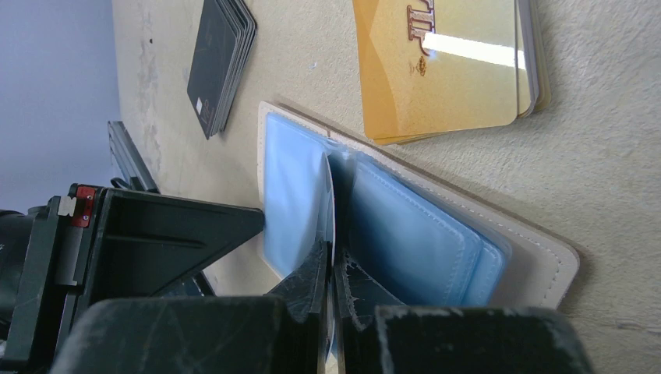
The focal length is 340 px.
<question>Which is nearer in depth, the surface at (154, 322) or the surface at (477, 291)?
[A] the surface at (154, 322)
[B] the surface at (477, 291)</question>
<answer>A</answer>
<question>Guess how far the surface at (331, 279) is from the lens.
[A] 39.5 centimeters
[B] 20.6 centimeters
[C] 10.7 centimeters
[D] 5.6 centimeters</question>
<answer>C</answer>
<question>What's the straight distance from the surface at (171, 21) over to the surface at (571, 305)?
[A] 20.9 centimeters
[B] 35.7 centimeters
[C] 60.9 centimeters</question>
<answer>B</answer>
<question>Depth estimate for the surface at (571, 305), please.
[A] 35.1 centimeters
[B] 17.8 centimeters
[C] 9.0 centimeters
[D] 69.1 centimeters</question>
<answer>C</answer>
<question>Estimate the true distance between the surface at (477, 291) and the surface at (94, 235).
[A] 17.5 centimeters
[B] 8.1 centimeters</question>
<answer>A</answer>
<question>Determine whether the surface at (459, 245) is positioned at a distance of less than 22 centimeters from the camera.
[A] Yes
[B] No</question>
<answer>A</answer>
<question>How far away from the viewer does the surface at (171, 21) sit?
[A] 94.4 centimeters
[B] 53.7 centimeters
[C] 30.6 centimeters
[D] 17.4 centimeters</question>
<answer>C</answer>
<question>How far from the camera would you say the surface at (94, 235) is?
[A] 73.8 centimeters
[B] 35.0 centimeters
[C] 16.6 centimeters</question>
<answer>C</answer>
